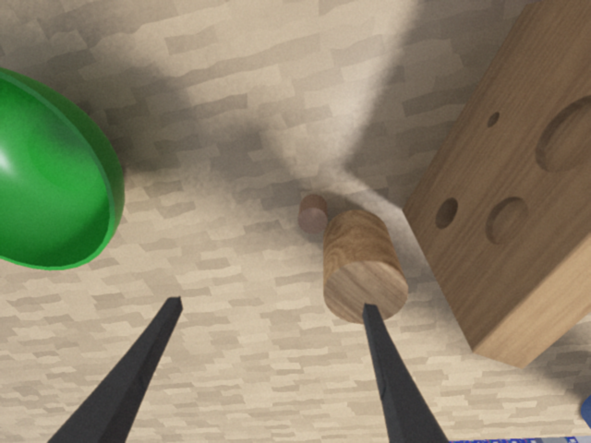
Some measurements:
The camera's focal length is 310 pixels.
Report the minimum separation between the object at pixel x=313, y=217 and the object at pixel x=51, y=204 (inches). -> 4
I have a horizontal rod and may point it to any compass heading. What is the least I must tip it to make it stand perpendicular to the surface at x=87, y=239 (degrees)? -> 27
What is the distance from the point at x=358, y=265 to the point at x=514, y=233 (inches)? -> 3
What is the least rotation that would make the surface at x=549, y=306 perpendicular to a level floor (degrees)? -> 90
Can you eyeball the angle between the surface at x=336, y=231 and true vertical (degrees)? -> 0
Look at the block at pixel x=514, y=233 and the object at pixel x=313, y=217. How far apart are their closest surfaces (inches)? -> 2
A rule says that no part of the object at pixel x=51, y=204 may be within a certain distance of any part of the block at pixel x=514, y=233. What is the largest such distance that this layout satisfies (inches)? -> 7
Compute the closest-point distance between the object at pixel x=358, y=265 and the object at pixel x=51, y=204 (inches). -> 5
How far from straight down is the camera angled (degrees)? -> 29
